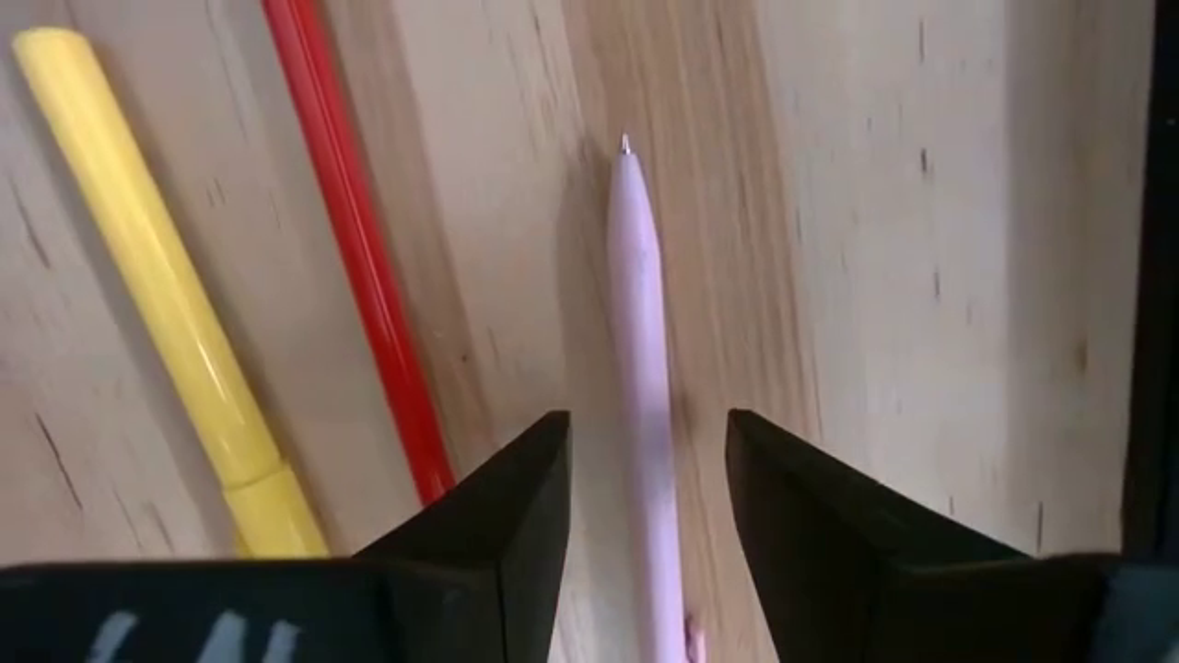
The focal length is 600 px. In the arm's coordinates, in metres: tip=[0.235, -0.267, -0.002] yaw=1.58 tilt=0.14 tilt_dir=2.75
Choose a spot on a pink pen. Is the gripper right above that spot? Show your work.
Pink pen: pixel (643, 350)
Where the gripper would land: (656, 429)
Offset right in the image ≈ -0.003 m
Offset up in the image ≈ 0.015 m
Image right, in the arm's axes = (cos(yaw), sin(yaw)) = (cos(1.58), sin(1.58)) = (-0.009, 1.000)
Image up, in the arm's axes = (-sin(yaw), cos(yaw)) = (-1.000, -0.009)
Move = offset right × image right + offset up × image up = -0.003 × (-0.009, 1.000) + 0.015 × (-1.000, -0.009) = (-0.015, -0.003) m
Goal = tip + move = (0.235, -0.267) + (-0.015, -0.003) = (0.220, -0.270) m
Length of the move = √((-0.015)² + (-0.003)²) = 0.015 m
Lined up (within 0.02 m)? 0.015 < 0.02, so yes
